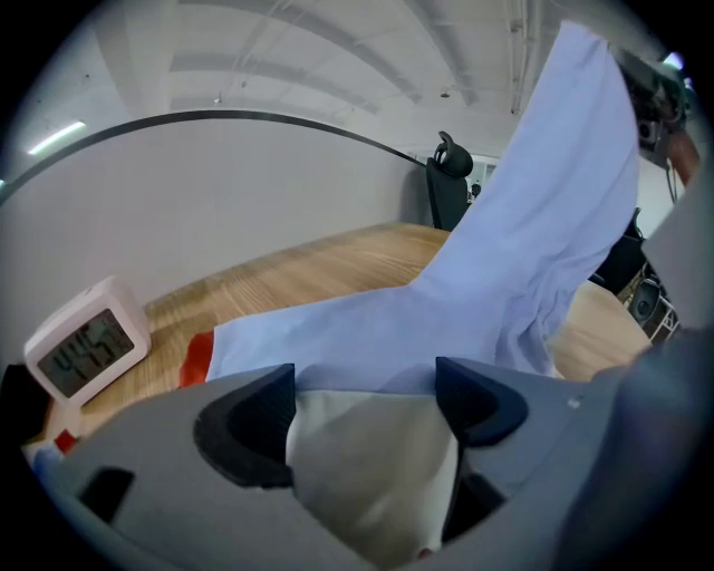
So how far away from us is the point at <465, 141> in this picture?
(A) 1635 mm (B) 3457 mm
B

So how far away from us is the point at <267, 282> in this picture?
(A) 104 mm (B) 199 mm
B

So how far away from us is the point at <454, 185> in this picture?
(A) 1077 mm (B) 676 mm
B

